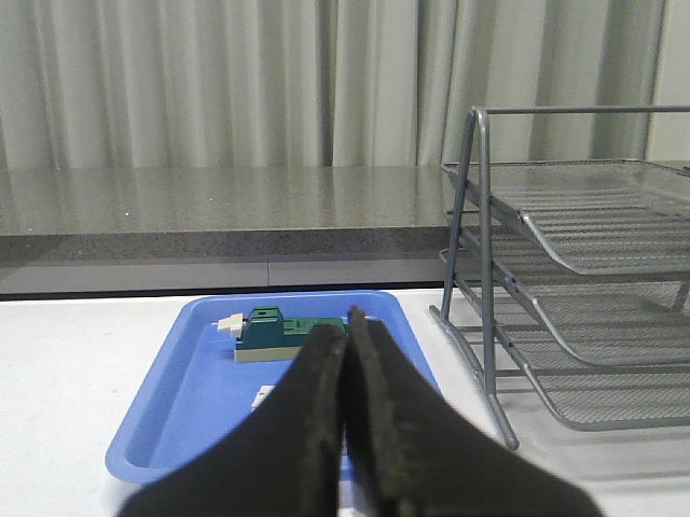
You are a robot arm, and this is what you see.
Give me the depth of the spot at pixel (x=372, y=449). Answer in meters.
About 0.077 m
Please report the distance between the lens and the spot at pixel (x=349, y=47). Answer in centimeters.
About 119.6 cm
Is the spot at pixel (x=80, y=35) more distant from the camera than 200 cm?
No
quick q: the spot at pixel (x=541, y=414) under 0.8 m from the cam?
Yes
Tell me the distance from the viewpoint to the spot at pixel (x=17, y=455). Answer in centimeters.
About 44.2 cm
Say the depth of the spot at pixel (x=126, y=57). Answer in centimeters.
About 122.5 cm
